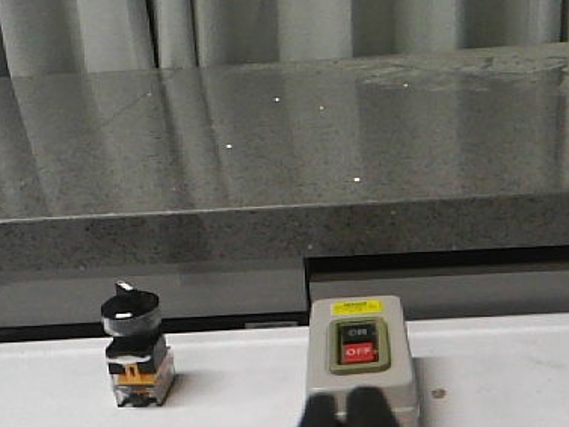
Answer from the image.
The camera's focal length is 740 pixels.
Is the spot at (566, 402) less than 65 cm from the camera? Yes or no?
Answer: Yes.
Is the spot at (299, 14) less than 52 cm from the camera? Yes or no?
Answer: No.
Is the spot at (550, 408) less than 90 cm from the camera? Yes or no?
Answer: Yes.
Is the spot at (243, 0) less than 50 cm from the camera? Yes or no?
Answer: No.
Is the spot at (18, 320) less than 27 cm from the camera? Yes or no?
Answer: No.
